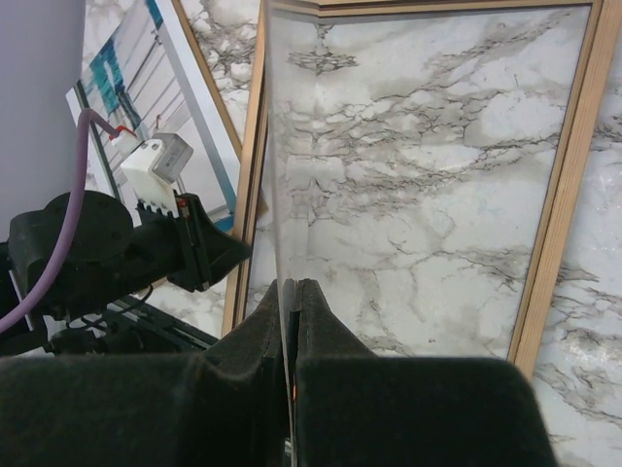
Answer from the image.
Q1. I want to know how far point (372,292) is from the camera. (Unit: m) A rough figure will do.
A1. 0.42 metres or so.

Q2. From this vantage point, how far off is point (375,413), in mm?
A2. Roughly 31 millimetres from the viewpoint.

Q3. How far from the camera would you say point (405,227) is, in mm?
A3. Depth: 396 millimetres.

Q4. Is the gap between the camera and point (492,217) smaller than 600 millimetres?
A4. Yes

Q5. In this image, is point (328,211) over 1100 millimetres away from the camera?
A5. No

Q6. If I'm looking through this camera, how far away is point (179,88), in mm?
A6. About 550 millimetres from the camera.

